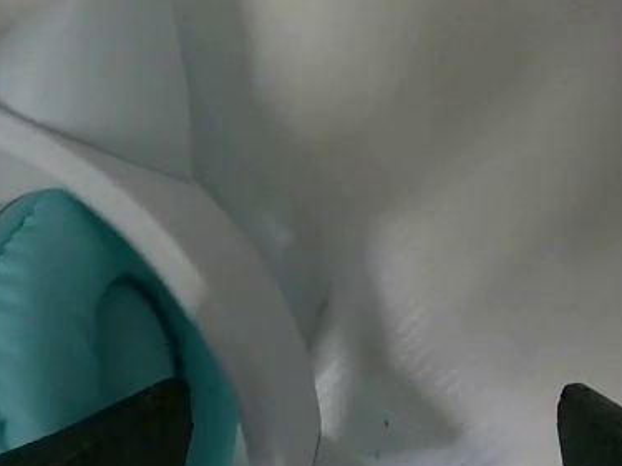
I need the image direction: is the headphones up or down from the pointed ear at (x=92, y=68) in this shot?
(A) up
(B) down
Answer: B
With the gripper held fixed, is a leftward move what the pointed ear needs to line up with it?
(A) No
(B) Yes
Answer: A
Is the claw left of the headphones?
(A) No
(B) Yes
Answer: A
